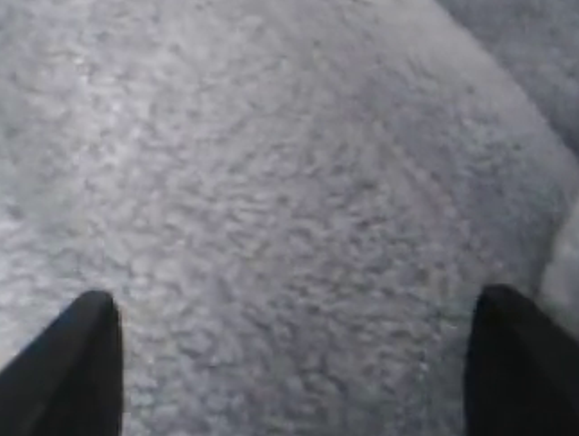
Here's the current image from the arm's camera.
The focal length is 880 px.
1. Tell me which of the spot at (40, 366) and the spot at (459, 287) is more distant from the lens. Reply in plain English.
Of the spot at (40, 366) and the spot at (459, 287), the one farther from the camera is the spot at (459, 287).
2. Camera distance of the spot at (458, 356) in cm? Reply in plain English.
The spot at (458, 356) lies at roughly 13.4 cm from the camera.
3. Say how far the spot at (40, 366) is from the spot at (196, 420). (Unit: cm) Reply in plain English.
The spot at (196, 420) lies at a distance from the spot at (40, 366) of about 4.7 cm.
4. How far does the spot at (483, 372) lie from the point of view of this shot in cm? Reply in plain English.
The z-distance from the camera to the spot at (483, 372) is 11.1 cm.
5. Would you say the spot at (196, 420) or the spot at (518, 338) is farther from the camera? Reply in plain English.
Measured from the camera, the farther of the spot at (196, 420) and the spot at (518, 338) is the spot at (196, 420).
